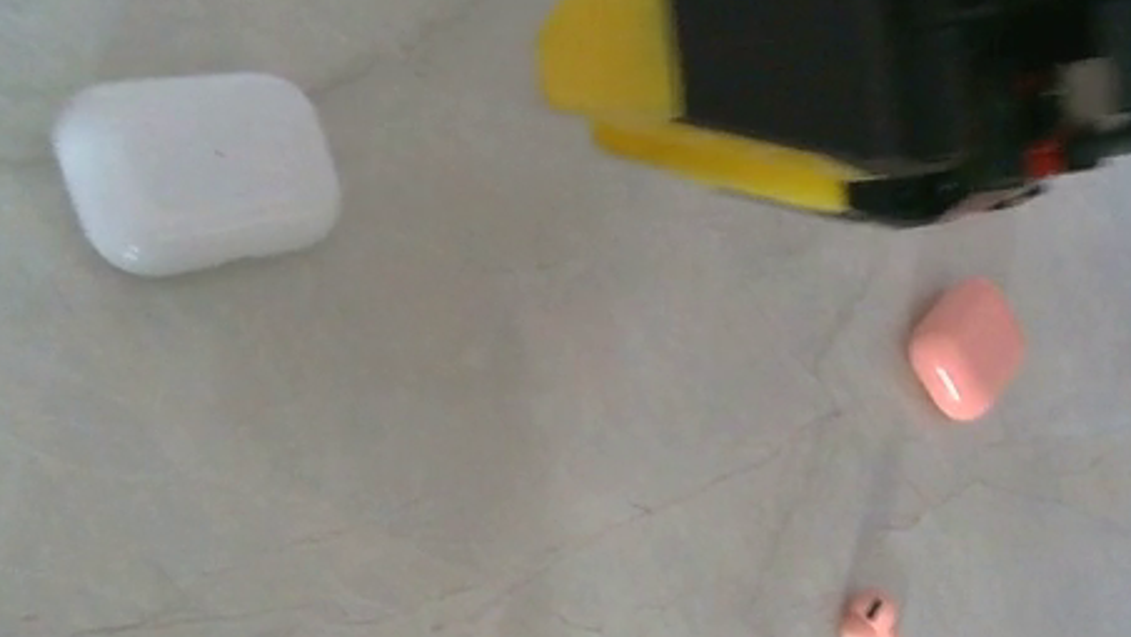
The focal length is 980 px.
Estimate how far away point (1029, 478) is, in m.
0.424
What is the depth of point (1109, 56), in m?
0.149
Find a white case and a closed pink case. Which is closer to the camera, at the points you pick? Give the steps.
White case: pixel (198, 171), depth ~ 22.1 cm
Closed pink case: pixel (964, 348), depth ~ 38.1 cm
Compare the depths: 22.1 < 38.1
Closer to the camera: white case
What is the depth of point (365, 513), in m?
0.247
